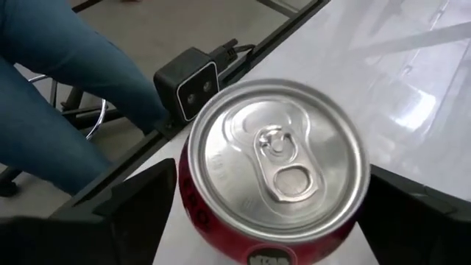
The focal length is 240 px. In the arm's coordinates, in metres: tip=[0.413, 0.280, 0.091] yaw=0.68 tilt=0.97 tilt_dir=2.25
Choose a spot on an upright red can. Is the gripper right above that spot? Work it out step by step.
Upright red can: at (276, 169)
Spot straight below the gripper: (257, 171)
Gap right in the picture ≈ 0.003 m
Gap up in the picture ≈ -0.013 m
Picture right, in the arm's axes = (cos(yaw), sin(yaw)) = (cos(0.68), sin(0.68)) = (0.778, 0.629)
Picture up, in the arm's axes = (-sin(yaw), cos(yaw)) = (-0.629, 0.778)
Move = gap right * picture right + gap up * picture up = 0.003 * (0.778, 0.629) + (-0.013) * (-0.629, 0.778) = (0.011, -0.008) m
New position = tip + move = (0.413, 0.280) + (0.011, -0.008) = (0.424, 0.272) m
Distance to move = sqrt(0.011^2 + (-0.008)^2) = 0.014 m
Lined up (within 0.02 m)? 0.014 < 0.02, so yes
